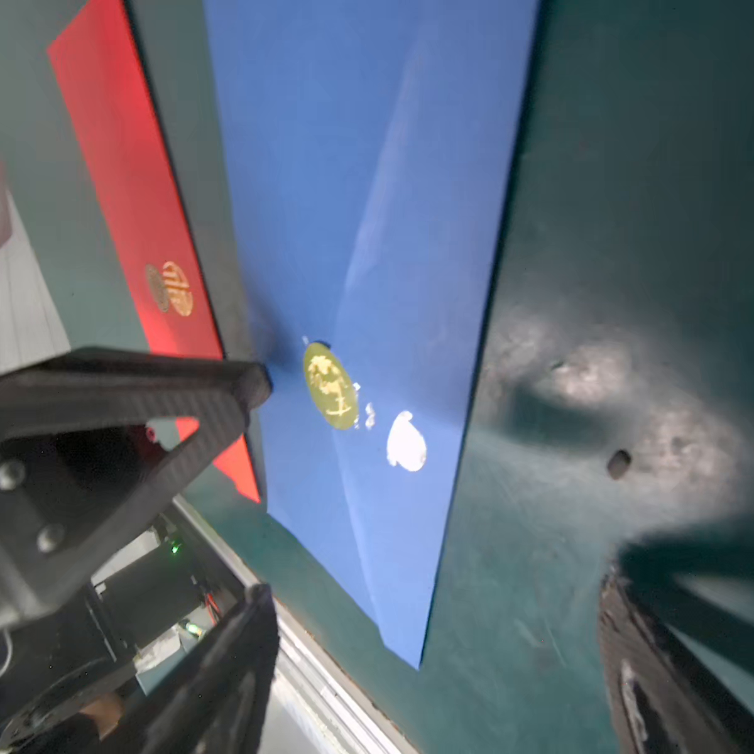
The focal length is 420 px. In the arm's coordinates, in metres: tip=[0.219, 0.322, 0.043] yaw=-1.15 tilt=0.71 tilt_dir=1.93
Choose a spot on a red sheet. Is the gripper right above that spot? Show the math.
Red sheet: at (93, 53)
Where the gripper would land: (506, 527)
Error right in the picture ≈ -0.216 m
Error up in the picture ≈ 0.127 m
Picture right, in the arm's axes = (cos(yaw), sin(yaw)) = (cos(-1.15), sin(-1.15)) = (0.408, -0.913)
Picture up, in the arm's axes = (-sin(yaw), cos(yaw)) = (0.913, 0.408)
Move = error right · picture right + error up · picture up = -0.216 · (0.408, -0.913) + 0.127 · (0.913, 0.408) = (0.028, 0.249) m
Goal = tip + move = (0.219, 0.322) + (0.028, 0.249) = (0.247, 0.571) m
Distance to move = √(0.028² + 0.249²) = 0.251 m
Lined up (within 0.02 m)? 0.251 ≥ 0.02, so no
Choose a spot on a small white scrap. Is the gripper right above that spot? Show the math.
Small white scrap: at (407, 443)
Where the gripper would land: (506, 527)
Error right in the picture ≈ -0.036 m
Error up in the picture ≈ 0.011 m
Picture right, in the arm's axes = (cos(yaw), sin(yaw)) = (cos(-1.15), sin(-1.15)) = (0.408, -0.913)
Picture up, in the arm's axes = (-sin(yaw), cos(yaw)) = (0.913, 0.408)
Move = error right · picture right + error up · picture up = -0.036 · (0.408, -0.913) + 0.011 · (0.913, 0.408) = (-0.005, 0.037) m
Goal = tip + move = (0.219, 0.322) + (-0.005, 0.037) = (0.214, 0.359) m
Distance to move = √((-0.005)² + 0.037²) = 0.037 m
Lined up (within 0.02 m)? 0.037 ≥ 0.02, so no
